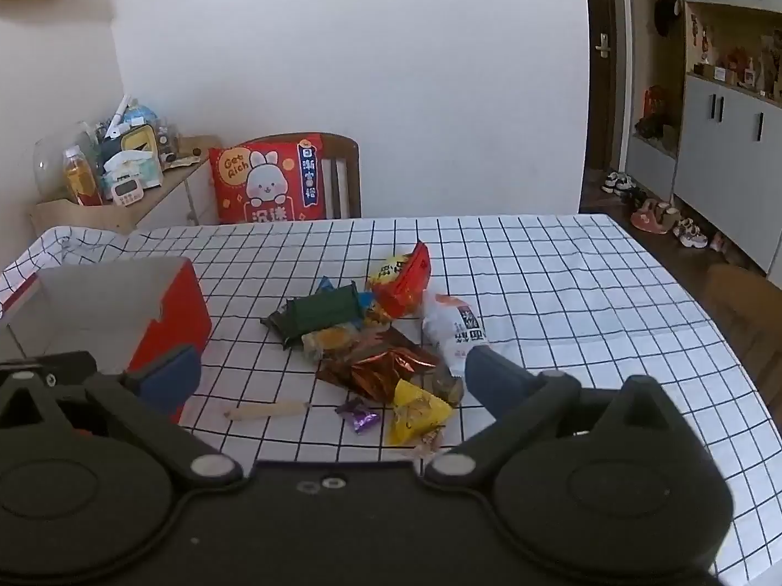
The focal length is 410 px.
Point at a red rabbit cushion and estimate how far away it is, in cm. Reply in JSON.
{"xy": [262, 180], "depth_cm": 122.5}
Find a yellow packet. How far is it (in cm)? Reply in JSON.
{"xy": [418, 410], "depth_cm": 34.0}
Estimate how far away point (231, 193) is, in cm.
124.1
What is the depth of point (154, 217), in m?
0.915
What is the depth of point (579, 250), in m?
0.577
